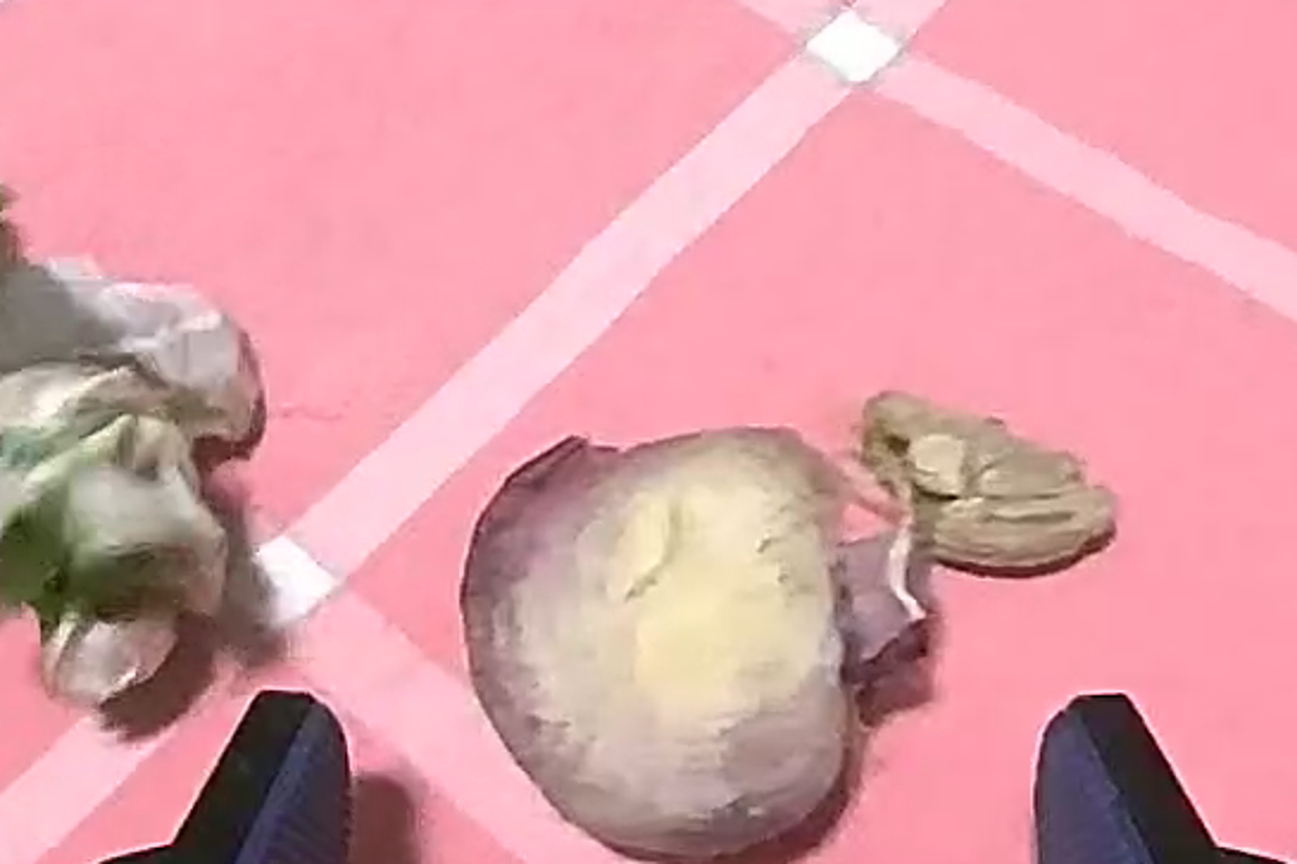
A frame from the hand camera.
Q: With the gripper at the image centre, which of its sides is less likely to bump the wrapper, left or right?
A: right
Q: Within the frame, could more equal-width items be lined up side by side to the left of the wrapper than to its right?
A: no
